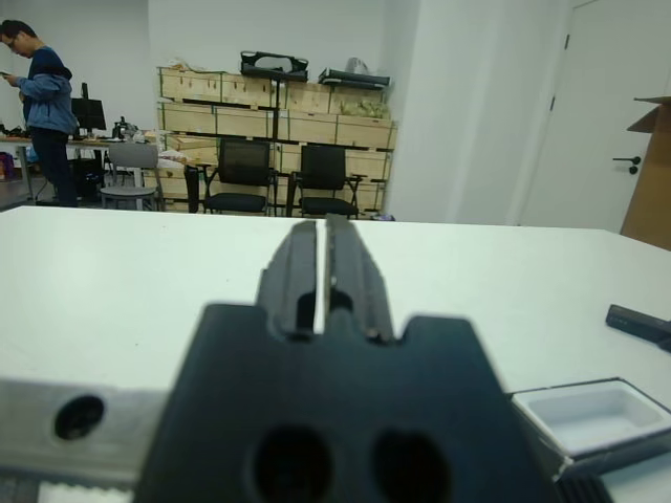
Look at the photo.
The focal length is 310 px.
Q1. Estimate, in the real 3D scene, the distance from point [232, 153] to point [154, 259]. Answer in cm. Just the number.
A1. 222

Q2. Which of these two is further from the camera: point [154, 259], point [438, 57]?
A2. point [438, 57]

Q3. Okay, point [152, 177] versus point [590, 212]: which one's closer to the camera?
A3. point [590, 212]

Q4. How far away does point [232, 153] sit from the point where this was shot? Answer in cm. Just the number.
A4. 242

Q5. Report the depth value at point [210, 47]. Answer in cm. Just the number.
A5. 275

